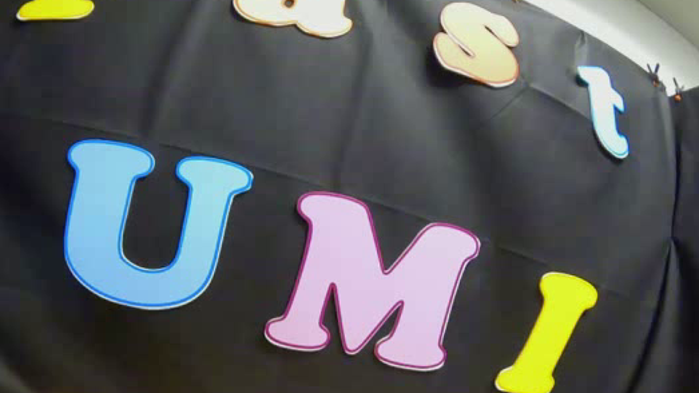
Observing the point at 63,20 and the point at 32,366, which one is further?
the point at 63,20

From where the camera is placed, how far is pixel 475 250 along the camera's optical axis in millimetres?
800

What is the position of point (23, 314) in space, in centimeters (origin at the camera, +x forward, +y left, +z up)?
(59.3, 59.6, -23.0)

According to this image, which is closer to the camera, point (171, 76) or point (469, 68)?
point (171, 76)

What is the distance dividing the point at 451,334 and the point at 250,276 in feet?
1.329

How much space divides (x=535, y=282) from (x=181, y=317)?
70.6cm

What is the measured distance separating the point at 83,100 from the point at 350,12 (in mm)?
580

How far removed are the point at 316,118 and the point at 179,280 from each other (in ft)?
1.351

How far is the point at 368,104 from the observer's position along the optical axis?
2.660 ft

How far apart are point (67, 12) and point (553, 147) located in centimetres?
109.4

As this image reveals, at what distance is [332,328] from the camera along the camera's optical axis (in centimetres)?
72.8

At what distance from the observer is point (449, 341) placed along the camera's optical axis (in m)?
0.774

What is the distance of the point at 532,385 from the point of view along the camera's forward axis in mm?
801

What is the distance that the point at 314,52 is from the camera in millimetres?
809

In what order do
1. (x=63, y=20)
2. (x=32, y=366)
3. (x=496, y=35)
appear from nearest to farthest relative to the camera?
(x=32, y=366) → (x=63, y=20) → (x=496, y=35)

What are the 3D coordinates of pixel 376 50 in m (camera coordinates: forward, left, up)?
(0.840, -0.071, 0.341)

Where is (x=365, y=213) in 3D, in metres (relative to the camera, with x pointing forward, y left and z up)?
(0.766, -0.029, -0.033)

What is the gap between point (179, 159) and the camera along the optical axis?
0.705 meters

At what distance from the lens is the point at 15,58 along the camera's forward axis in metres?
0.669

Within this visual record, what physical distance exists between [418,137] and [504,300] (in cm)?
39.3

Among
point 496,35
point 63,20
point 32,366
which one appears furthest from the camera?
point 496,35

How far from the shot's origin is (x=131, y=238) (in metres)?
0.663

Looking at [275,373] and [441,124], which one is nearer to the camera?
[275,373]
